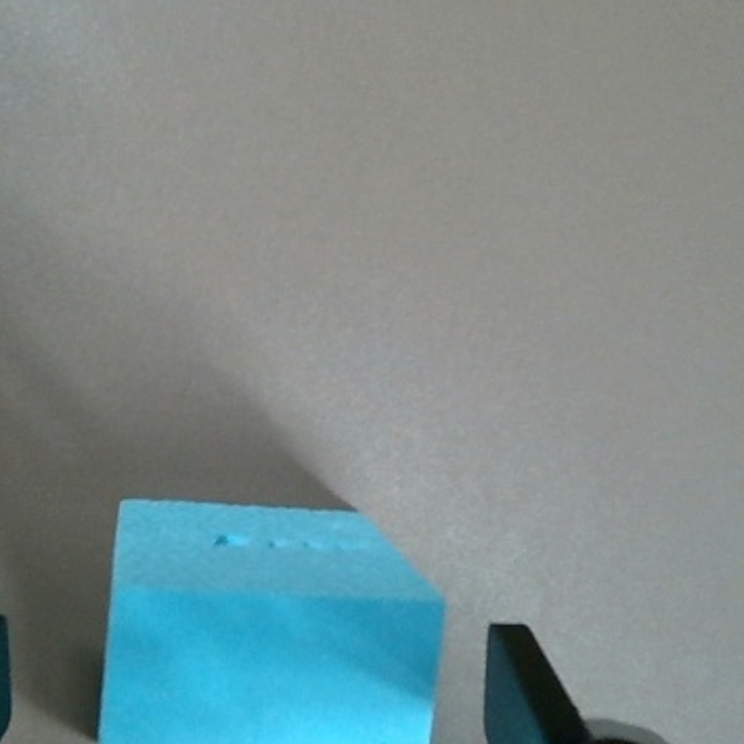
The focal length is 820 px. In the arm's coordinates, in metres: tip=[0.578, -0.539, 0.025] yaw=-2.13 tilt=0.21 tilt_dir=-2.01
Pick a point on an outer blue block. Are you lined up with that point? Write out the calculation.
Outer blue block: pixel (277, 636)
Going straight down, the gripper lands at: (248, 664)
Error right in the image ~ 0.000 m
Error up in the image ~ 0.020 m
Image right, in the arm's axes = (cos(yaw), sin(yaw)) = (cos(-2.13), sin(-2.13)) = (-0.531, -0.848)
Image up, in the arm's axes = (-sin(yaw), cos(yaw)) = (0.848, -0.531)
Move = error right * image right + error up * image up = 0.000 * (-0.531, -0.848) + 0.020 * (0.848, -0.531) = (0.017, -0.011) m
Goal = tip + move = (0.578, -0.539) + (0.017, -0.011) = (0.595, -0.550) m
Length of the move = sqrt(0.017**2 + (-0.011)**2) = 0.02025 m
Lined up (within 0.02 m)? 0.02025 >= 0.02, so no
